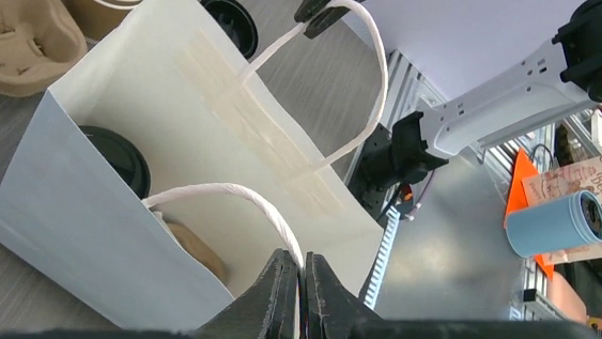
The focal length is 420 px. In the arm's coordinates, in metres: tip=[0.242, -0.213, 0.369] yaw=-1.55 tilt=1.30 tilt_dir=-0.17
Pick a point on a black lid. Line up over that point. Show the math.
Black lid: pixel (122, 155)
Spot straight below the gripper: (109, 327)
Gap right in the image ≈ -0.033 m (measured in the arm's xy plane; from this camera angle, the point appears right of the landing spot)
Gap up in the image ≈ 0.121 m
Image right, in the arm's axes = (cos(yaw), sin(yaw)) = (cos(-1.55), sin(-1.55)) = (0.021, -1.000)
Image up, in the arm's axes = (-sin(yaw), cos(yaw)) = (1.000, 0.021)
Move = gap right · image right + gap up · image up = -0.033 · (0.021, -1.000) + 0.121 · (1.000, 0.021) = (0.120, 0.036) m
Goal = tip + move = (0.242, -0.213) + (0.120, 0.036) = (0.362, -0.177) m
Distance to move = √(0.120² + 0.036²) = 0.125 m
Already lined up (within 0.02 m)? 0.125 ≥ 0.02, so no
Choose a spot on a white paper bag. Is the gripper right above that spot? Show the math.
White paper bag: pixel (153, 85)
Spot straight below the gripper: (109, 327)
Gap right in the image ≈ -0.028 m (measured in the arm's xy plane; from this camera angle, the point appears right of the landing spot)
Gap up in the image ≈ 0.159 m
Image right, in the arm's axes = (cos(yaw), sin(yaw)) = (cos(-1.55), sin(-1.55)) = (0.021, -1.000)
Image up, in the arm's axes = (-sin(yaw), cos(yaw)) = (1.000, 0.021)
Move = gap right · image right + gap up · image up = -0.028 · (0.021, -1.000) + 0.159 · (1.000, 0.021) = (0.158, 0.031) m
Goal = tip + move = (0.242, -0.213) + (0.158, 0.031) = (0.400, -0.182) m
Distance to move = √(0.158² + 0.031²) = 0.161 m
Lined up (within 0.02 m)? 0.161 ≥ 0.02, so no
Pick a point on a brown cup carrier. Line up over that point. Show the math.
Brown cup carrier: pixel (25, 42)
Spot straight below the gripper: (109, 327)
Gap right in the image ≈ -0.128 m
Gap up in the image ≈ 0.276 m
Image right, in the arm's axes = (cos(yaw), sin(yaw)) = (cos(-1.55), sin(-1.55)) = (0.021, -1.000)
Image up, in the arm's axes = (-sin(yaw), cos(yaw)) = (1.000, 0.021)
Move = gap right · image right + gap up · image up = -0.128 · (0.021, -1.000) + 0.276 · (1.000, 0.021) = (0.273, 0.134) m
Goal = tip + move = (0.242, -0.213) + (0.273, 0.134) = (0.515, -0.079) m
Distance to move = √(0.273² + 0.134²) = 0.304 m
Already lined up (within 0.02 m)? 0.304 ≥ 0.02, so no
